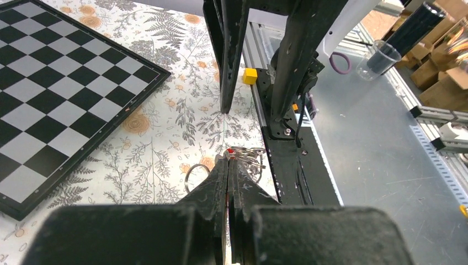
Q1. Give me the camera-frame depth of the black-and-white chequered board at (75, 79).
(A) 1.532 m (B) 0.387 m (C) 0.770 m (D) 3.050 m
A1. B

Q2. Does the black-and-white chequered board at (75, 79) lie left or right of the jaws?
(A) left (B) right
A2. A

